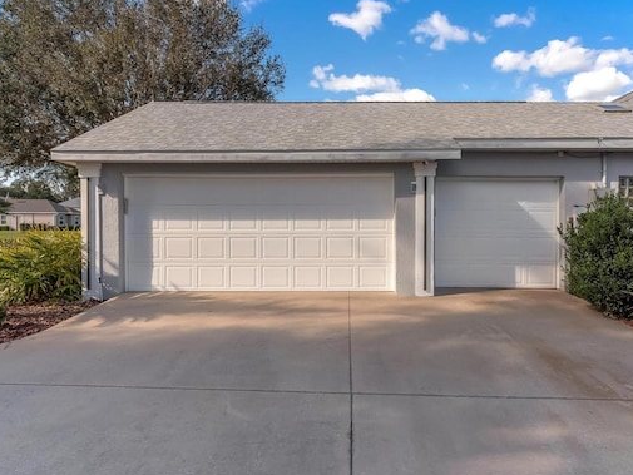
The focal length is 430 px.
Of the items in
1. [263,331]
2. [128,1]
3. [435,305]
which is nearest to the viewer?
[263,331]

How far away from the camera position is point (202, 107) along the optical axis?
1058 centimetres

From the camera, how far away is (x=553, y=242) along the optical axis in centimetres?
812

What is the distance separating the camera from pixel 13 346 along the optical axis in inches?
217

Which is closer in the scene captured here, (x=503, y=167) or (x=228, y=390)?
(x=228, y=390)

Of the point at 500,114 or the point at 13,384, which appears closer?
the point at 13,384

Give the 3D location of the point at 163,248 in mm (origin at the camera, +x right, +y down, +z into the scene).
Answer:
(-2862, 207, 8276)

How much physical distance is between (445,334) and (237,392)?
9.42ft

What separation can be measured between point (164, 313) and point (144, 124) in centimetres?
432

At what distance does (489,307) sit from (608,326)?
1655 mm

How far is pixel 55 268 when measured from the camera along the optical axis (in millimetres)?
7892

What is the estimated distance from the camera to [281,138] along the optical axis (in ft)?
26.1

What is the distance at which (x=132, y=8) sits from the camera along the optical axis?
15.4 m

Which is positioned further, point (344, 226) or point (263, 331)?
point (344, 226)

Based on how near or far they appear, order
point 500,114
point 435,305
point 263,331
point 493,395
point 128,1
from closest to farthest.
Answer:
point 493,395, point 263,331, point 435,305, point 500,114, point 128,1

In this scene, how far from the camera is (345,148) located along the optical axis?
729 cm

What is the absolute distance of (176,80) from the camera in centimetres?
1580

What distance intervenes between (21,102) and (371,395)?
16369mm

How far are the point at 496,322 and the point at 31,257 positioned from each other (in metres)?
7.85

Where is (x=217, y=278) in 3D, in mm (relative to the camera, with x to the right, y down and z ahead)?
(-1861, 780, 8275)

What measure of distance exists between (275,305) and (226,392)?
128 inches

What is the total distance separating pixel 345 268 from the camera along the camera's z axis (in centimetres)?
806

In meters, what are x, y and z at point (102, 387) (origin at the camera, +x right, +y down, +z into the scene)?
(-1.98, 1.40, 4.16)
